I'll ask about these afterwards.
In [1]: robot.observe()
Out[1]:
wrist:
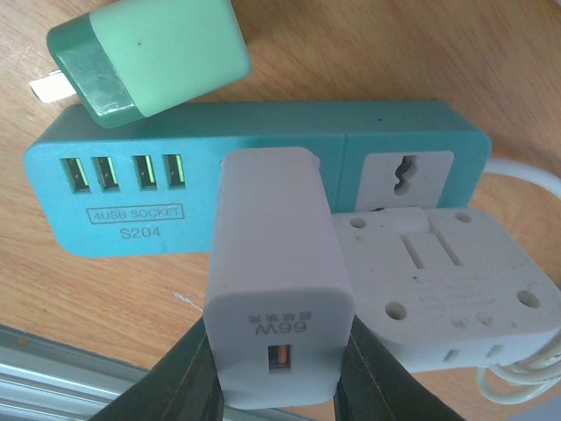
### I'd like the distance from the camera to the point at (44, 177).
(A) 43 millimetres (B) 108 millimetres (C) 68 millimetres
B

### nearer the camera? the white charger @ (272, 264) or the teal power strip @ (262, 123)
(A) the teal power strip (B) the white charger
B

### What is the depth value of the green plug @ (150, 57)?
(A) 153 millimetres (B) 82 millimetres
B

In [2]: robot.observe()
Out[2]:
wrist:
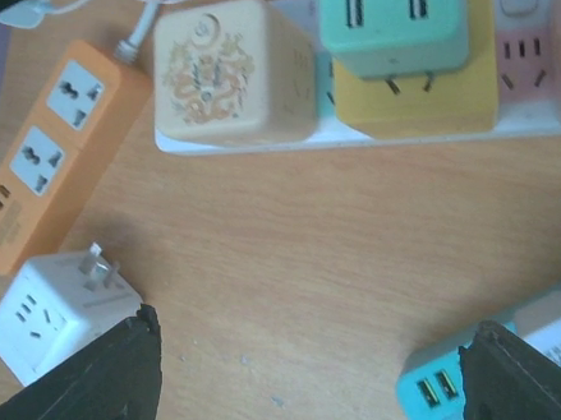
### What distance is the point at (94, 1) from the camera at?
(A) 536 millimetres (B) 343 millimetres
B

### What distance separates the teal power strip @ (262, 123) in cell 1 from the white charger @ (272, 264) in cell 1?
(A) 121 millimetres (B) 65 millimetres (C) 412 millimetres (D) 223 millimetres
B

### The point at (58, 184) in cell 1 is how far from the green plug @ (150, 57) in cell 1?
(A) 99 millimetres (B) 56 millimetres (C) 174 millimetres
B

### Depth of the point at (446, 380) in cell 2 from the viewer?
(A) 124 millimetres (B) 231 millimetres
B

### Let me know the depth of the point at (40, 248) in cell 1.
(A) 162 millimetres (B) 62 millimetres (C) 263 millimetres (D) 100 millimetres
A

